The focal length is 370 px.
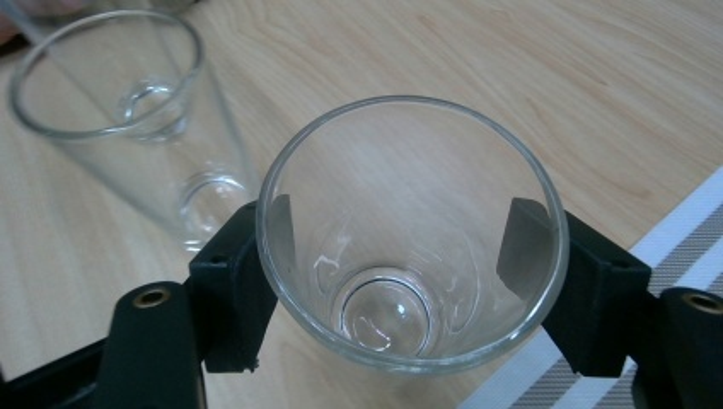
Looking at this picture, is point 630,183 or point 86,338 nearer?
point 86,338

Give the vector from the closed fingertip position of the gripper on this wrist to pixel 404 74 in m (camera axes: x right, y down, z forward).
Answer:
(0.024, -0.104, 0.165)

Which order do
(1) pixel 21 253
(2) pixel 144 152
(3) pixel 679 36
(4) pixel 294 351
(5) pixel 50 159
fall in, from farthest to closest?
(3) pixel 679 36 > (5) pixel 50 159 > (1) pixel 21 253 > (4) pixel 294 351 > (2) pixel 144 152

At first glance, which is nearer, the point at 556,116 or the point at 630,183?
the point at 630,183

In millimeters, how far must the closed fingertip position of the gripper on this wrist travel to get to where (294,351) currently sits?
104

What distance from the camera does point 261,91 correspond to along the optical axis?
27.0cm

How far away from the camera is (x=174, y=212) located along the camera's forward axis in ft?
0.676

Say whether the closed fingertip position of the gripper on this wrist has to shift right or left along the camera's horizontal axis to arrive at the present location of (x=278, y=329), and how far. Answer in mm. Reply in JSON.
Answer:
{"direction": "left", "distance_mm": 50}

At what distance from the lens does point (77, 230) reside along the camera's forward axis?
0.216 metres

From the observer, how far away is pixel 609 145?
0.794ft

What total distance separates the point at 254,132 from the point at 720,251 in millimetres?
285

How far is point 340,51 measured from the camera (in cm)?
29.0

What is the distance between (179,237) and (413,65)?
20.3cm

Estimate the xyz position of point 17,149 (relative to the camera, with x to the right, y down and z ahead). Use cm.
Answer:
(-22.9, -3.7, 24.6)

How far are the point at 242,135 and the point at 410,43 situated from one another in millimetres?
151

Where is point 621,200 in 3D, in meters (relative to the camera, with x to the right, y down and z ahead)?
(0.157, -0.002, 0.222)

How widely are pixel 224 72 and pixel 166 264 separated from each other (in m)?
0.153

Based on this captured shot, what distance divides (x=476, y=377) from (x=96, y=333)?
19.1 centimetres

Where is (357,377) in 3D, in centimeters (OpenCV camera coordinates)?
(-0.2, 8.3, 17.6)

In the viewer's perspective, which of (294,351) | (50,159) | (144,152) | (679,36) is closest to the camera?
(144,152)

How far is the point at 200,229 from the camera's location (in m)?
0.213

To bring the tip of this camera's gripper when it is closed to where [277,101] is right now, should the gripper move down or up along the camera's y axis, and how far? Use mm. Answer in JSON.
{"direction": "up", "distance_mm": 80}

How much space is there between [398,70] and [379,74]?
0.015 m

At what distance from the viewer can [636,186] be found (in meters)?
0.226

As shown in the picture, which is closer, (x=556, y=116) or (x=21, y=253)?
(x=21, y=253)

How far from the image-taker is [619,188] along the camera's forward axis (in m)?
0.226

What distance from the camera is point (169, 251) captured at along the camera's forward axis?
209mm
